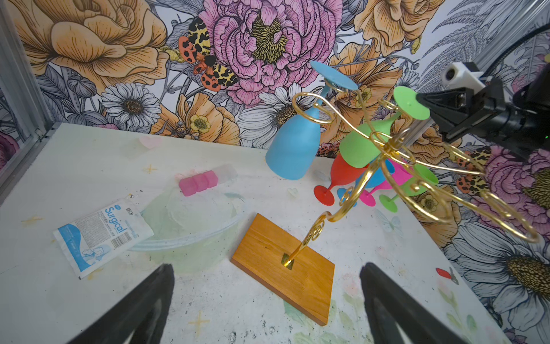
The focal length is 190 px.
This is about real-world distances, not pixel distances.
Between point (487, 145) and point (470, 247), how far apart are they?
1.075ft

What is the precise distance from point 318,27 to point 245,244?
0.514m

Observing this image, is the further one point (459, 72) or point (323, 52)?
point (323, 52)

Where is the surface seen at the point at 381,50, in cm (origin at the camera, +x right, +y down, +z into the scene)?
(33.0, -31.8, 56.7)

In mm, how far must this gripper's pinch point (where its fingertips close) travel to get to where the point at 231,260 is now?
319

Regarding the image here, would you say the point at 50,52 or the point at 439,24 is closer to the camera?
the point at 50,52

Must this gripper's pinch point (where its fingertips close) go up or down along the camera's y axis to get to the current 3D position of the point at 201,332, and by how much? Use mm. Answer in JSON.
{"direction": "down", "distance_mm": 195}

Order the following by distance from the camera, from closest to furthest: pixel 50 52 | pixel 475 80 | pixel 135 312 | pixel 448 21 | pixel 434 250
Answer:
pixel 135 312 → pixel 475 80 → pixel 50 52 → pixel 448 21 → pixel 434 250

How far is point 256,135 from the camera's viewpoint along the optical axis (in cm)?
65.6

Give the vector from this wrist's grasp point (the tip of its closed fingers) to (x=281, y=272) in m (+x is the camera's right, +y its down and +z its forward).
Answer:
(0.025, 0.152, 0.298)

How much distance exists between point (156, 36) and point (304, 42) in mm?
345

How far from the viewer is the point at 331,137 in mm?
758

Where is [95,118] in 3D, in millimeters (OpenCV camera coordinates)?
(-449, -116, 501)

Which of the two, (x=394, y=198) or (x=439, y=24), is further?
(x=394, y=198)

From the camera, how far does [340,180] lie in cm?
55.1

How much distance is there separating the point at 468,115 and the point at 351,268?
38.2 cm

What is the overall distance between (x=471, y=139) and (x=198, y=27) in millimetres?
927

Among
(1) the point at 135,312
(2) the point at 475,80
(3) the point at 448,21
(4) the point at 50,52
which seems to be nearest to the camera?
(1) the point at 135,312

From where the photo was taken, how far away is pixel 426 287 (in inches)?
20.97

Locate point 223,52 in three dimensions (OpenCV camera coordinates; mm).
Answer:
(-110, -258, 469)

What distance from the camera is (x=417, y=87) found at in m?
0.692

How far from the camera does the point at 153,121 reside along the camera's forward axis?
54.5 centimetres

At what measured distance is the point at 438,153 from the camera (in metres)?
0.765

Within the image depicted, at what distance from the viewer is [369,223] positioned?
24.47 inches

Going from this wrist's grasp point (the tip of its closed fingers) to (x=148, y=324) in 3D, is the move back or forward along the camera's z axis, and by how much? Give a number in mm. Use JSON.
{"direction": "back", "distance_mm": 17}

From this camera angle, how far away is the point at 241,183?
0.539 meters

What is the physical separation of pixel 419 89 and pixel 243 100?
0.643m
